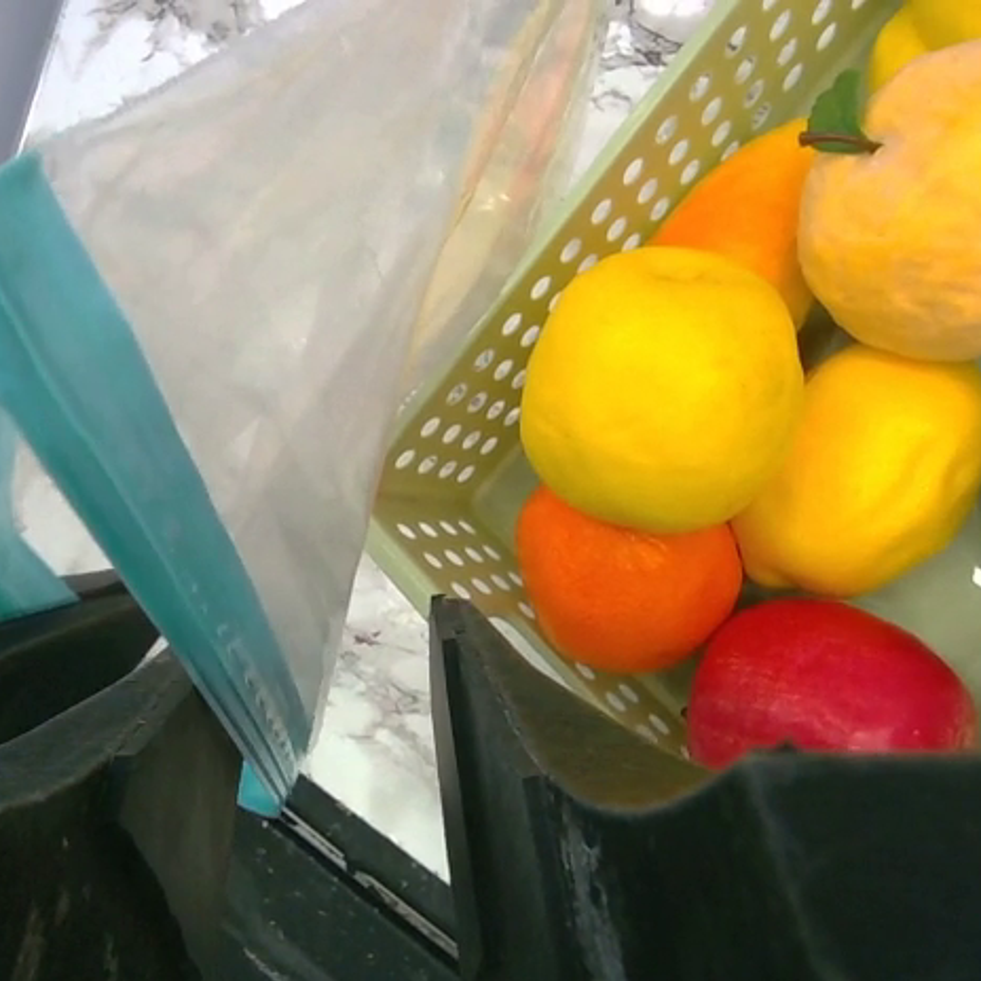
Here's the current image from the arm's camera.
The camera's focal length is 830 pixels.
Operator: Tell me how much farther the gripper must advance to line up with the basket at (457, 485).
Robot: about 0.144 m
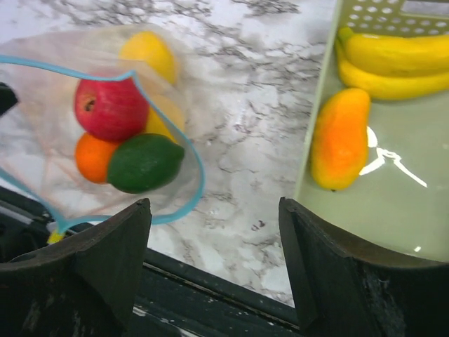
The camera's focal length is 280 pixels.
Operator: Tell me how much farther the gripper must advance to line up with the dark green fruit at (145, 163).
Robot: about 0.108 m
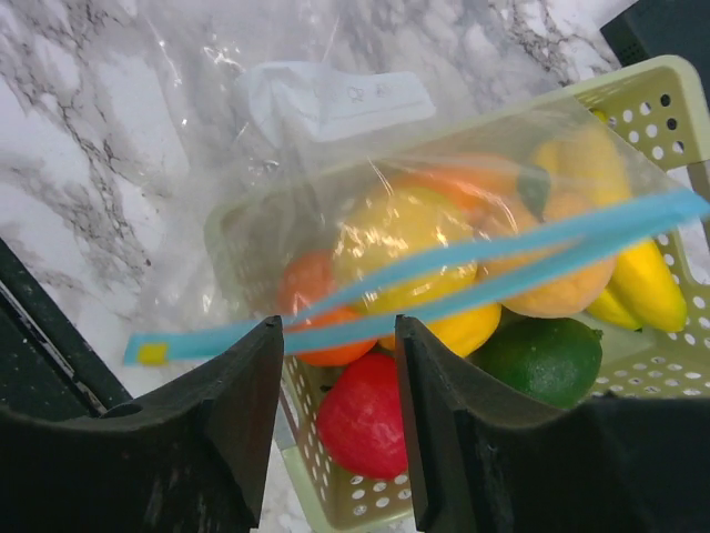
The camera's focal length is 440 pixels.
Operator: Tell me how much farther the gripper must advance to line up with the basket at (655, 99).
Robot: about 0.171 m
